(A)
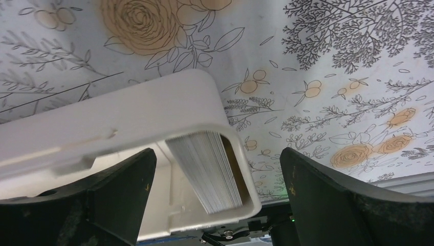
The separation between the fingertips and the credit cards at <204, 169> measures 32 mm.
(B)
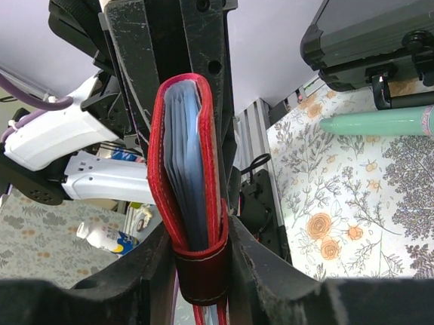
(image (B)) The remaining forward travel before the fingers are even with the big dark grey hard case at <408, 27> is 283 mm.
